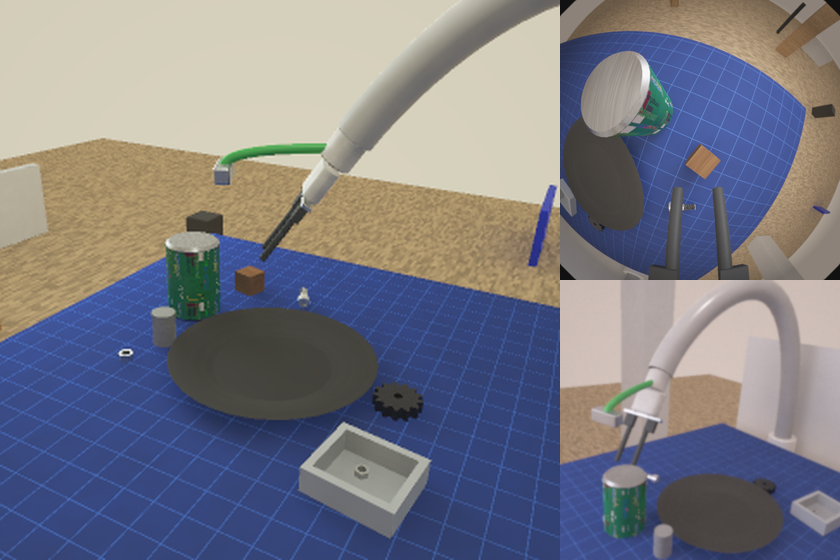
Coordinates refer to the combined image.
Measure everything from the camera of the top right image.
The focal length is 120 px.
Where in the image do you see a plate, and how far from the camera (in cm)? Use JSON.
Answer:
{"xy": [603, 178], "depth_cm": 16.5}

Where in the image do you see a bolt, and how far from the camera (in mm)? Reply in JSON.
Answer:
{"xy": [685, 206], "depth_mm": 169}

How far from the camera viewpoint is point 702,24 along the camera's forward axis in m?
1.015

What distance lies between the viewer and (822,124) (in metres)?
1.224

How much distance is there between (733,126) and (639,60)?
15.7 cm

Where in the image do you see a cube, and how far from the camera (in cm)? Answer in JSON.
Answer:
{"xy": [702, 161], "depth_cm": 14.7}

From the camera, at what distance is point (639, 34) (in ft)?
0.514

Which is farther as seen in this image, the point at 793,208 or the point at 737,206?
the point at 793,208

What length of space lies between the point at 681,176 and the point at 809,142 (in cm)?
196.8

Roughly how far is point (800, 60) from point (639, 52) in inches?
95.86

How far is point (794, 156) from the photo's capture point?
0.633 feet

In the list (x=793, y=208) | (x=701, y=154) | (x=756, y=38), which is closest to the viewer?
(x=701, y=154)

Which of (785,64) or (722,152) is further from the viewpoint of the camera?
(785,64)

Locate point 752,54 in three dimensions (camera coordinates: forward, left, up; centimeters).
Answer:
(108.2, -65.7, 107.2)

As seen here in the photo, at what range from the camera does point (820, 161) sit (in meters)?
1.258

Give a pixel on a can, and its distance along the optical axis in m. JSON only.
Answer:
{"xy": [625, 98], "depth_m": 0.062}

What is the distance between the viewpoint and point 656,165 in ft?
0.574

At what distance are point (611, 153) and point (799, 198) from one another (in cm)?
233.1

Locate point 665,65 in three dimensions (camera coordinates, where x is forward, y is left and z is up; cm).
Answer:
(16.7, 5.9, 13.0)

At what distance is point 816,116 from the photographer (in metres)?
1.142

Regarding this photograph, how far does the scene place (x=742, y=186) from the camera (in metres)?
0.187
